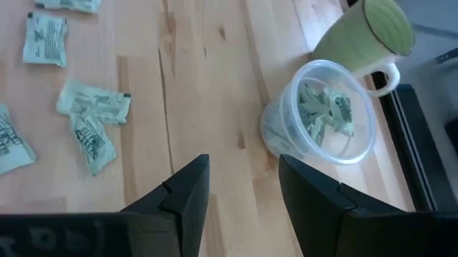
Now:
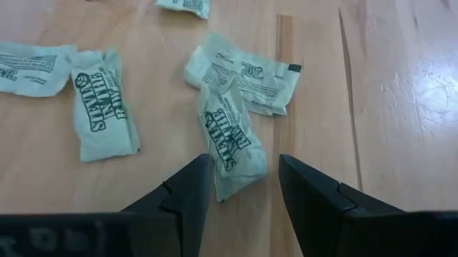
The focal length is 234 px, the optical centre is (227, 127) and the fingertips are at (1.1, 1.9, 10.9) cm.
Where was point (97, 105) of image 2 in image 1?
out of view
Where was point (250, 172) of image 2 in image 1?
[106, 158]
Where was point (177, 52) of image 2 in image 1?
[48, 92]
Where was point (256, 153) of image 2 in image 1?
[109, 147]
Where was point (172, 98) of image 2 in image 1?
[51, 123]
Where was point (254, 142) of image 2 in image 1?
[107, 141]
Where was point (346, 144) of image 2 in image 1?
[162, 132]
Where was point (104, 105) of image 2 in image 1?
[4, 138]
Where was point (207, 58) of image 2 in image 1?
[71, 95]
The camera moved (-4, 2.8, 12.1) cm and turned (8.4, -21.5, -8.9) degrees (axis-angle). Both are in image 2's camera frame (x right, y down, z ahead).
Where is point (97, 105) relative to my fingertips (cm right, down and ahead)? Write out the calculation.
Same point in image 1: out of view, so can't triangulate
Depth ≈ 10.9 cm
Right of the camera = (x - centre x) × depth / focal length = (97 - 227) × 10.9 / 234 = -6.1 cm
Down from the camera = (y - centre y) × depth / focal length = (105 - 127) × 10.9 / 234 = -1.0 cm
From the fingertips = (right, down, depth) - fingertips = (-6.1, -1.0, 10.9) - (1.1, 1.9, 10.9) = (-7.2, -2.9, 0.0) cm
Between the fingers? no
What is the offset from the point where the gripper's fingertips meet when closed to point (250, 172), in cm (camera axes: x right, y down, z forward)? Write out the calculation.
Same point in image 1: (106, 158)
Lens distortion: small
Corrected for the turn = (106, 158) rotated by (-8.4, 21.5, 8.9) degrees = (196, 177)
Shift in x = 196 - 250 = -54 px
Pixels from centre = 196 - 227 = -31 px
Depth = (focal length × move right - pixels from centre × move ahead) / shift = (234 × (-4) - (-31) × 12.1) / (-54) = (-936 - (-375.1)) / (-54) = -560.9 / (-54) = 10.4 cm
Right of the camera = (x - centre x) × depth / focal length = (250 - 227) × 10.4 / 234 = 1.0 cm
Down from the camera = (y - centre y) × depth / focal length = (172 - 127) × 10.4 / 234 = 2.0 cm
From the fingertips = (right, down, depth) - fingertips = (1.0, 2.0, 10.4) - (1.1, 1.9, 10.9) = (-0.1, 0.1, -0.5) cm
Between the fingers? yes
